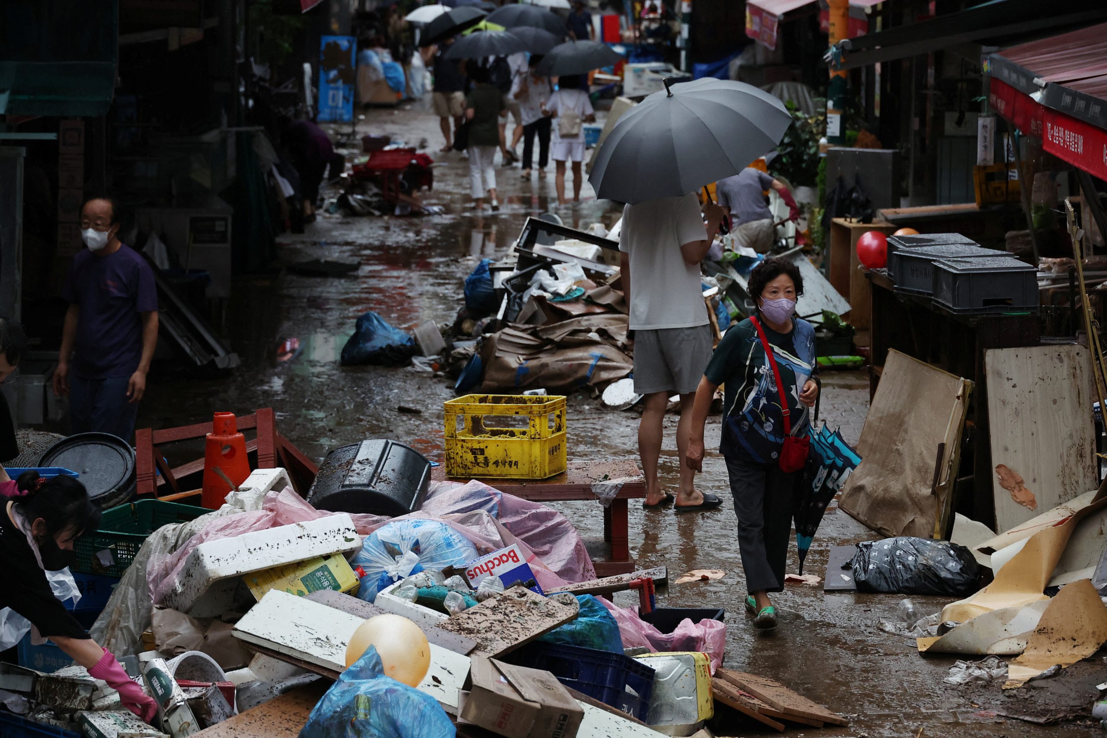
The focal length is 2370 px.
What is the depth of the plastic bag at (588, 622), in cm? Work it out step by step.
Opposite edges: (539, 638), (623, 651)
True size ~ 30.7 cm
Apparent size = sqrt((623 - 539)**2 + (651 - 638)**2) = 85 px
Depth = focal length * true size / apparent size = 2370 * 30.7 / 85 = 856.0 cm
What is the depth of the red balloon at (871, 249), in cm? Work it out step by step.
Opposite edges: (871, 230), (871, 268)
True size ~ 29.9 cm
Apparent size = 268 - 230 = 38 px
Depth = focal length * true size / apparent size = 2370 * 29.9 / 38 = 1864.8 cm
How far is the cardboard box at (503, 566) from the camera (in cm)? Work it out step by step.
Opposite edges: (469, 583), (526, 560)
True size ~ 25.0 cm
Apparent size = sqrt((526 - 469)**2 + (583 - 560)**2) = 61 px
Depth = focal length * true size / apparent size = 2370 * 25.0 / 61 = 971.3 cm
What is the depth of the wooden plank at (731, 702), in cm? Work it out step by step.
Opposite edges: (710, 685), (784, 725)
True size ~ 30.6 cm
Apparent size = sqrt((784 - 710)**2 + (725 - 685)**2) = 84 px
Depth = focal length * true size / apparent size = 2370 * 30.6 / 84 = 863.4 cm
